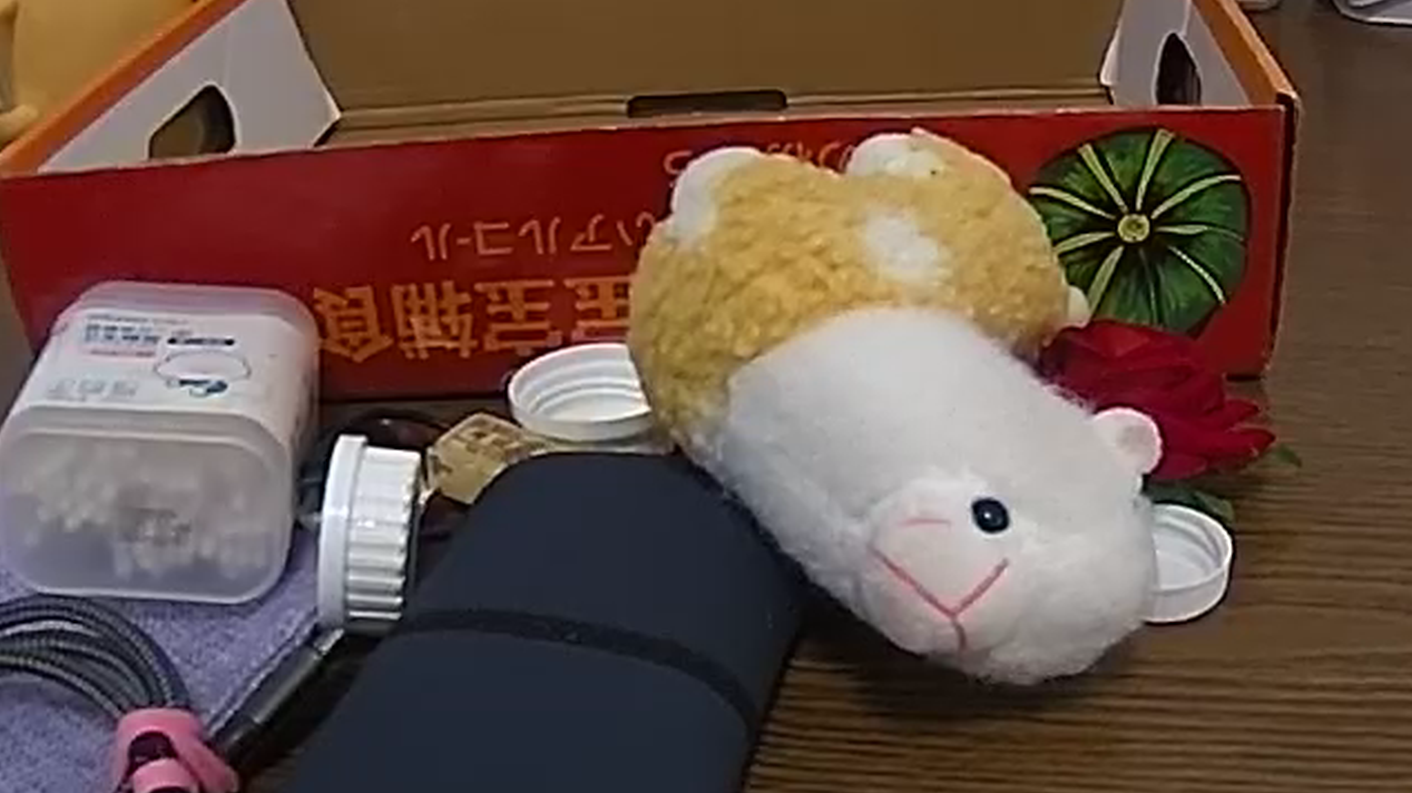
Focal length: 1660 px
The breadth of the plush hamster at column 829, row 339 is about 11.8 centimetres.
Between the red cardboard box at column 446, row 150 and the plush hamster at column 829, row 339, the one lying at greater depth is the red cardboard box.
